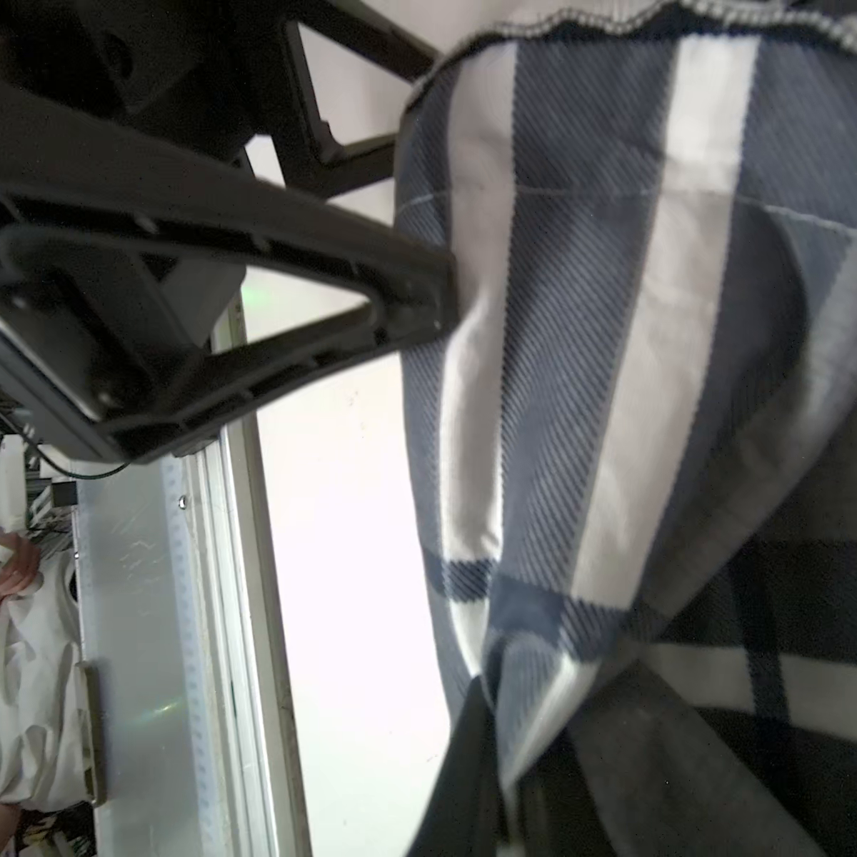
Input: how much to nudge the hand left or right for the pillowcase at 633,372
(Unit: centimeters) Format: JSON Count right as positive.
Output: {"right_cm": 1.8}
Input: Let me know the depth of the pillowcase at 633,372. (Unit: centimeters) Format: JSON
Output: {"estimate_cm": 7.0}
Input: image from the wrist: is it up or down to get on the pillowcase at 633,372
Format: JSON
Output: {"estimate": "up"}
